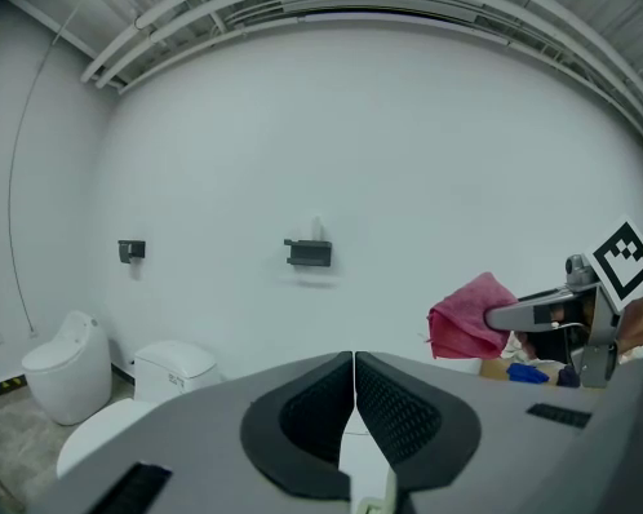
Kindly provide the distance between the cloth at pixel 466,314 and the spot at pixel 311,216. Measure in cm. About 62.9 centimetres apart.
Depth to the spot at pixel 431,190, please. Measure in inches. Looks like 25.2 inches.
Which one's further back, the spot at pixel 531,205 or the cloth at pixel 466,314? The spot at pixel 531,205, by depth.
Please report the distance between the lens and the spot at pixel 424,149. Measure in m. About 0.641 metres.
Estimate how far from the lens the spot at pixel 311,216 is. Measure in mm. I'd estimate 733 millimetres.
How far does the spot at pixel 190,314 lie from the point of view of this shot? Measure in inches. It's about 33.7 inches away.
